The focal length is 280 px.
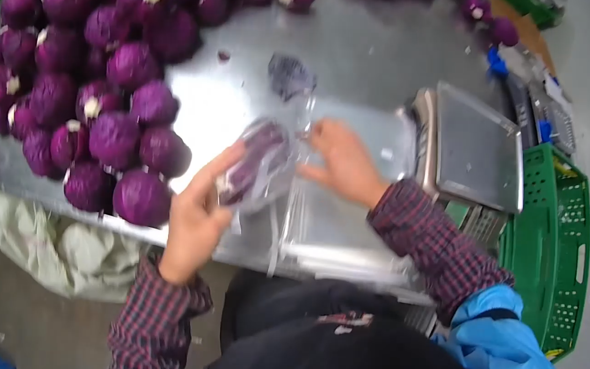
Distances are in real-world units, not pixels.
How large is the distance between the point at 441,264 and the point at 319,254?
29.9cm

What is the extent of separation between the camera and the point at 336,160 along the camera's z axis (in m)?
0.370

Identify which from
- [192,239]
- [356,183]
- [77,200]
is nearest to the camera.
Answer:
[192,239]

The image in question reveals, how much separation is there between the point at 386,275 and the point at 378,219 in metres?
0.277

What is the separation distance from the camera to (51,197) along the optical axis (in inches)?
17.71

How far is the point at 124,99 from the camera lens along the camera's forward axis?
51.7 centimetres

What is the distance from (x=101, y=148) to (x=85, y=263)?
59.7 cm

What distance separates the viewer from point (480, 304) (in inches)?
9.92

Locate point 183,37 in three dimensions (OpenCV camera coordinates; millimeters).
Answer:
(-231, -337, 532)

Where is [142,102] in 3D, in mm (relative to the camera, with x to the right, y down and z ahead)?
(-286, -167, 469)

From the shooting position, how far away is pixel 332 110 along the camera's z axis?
60.9cm

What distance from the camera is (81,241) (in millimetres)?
736

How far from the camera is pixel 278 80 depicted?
0.569 m

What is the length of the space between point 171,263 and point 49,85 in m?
0.475

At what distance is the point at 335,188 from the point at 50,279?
1.006 metres

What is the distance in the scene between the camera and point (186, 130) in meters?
0.578

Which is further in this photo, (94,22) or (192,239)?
(94,22)

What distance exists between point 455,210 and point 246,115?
0.510 metres

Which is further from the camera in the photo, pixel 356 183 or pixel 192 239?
pixel 356 183

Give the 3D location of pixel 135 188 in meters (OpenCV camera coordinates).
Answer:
(-0.272, 0.001, 0.427)

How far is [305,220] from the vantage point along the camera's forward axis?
563mm

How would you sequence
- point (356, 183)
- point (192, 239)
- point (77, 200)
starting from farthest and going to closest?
point (77, 200) → point (356, 183) → point (192, 239)
